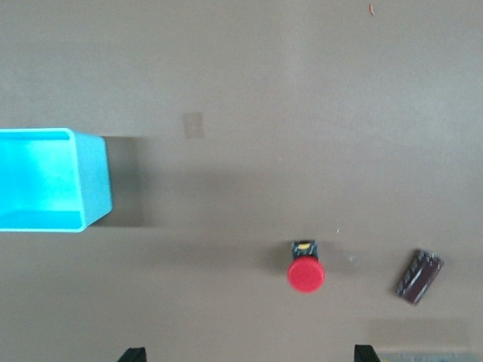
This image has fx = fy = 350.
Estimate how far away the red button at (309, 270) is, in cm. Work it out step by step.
Actual size ≈ 3.8 cm
Endpoints: (293, 287), (319, 261)
Size in the image = sqrt((319 - 293)^2 + (287 - 261)^2) = 37 px
Distance = focal length * actual size / size in the image = 350 * 3.8 / 37 = 35.9 cm
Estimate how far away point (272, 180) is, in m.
0.418
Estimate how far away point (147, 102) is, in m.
0.408
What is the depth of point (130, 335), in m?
0.481
